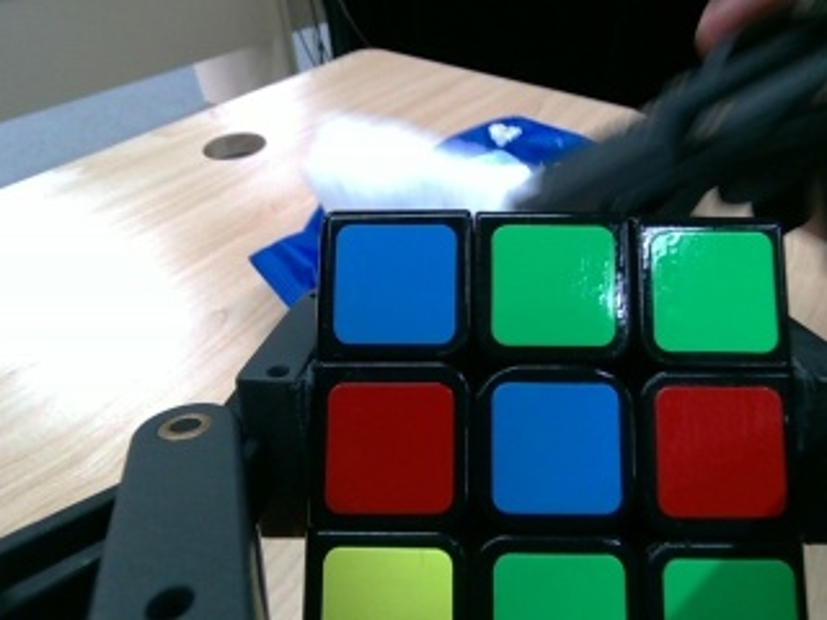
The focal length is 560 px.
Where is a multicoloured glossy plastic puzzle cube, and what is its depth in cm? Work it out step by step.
Pixel: (554, 458)
Edge pixels: (311, 415), (789, 415)
Apparent size = 789 − 311 = 478 px
Actual size ≈ 6.2 cm
Distance from the camera = focal length × actual size ÷ apparent size = 560 × 6.2 ÷ 478 = 7.3 cm
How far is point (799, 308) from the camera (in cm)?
30.0
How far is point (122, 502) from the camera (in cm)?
5.9
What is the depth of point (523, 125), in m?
0.361
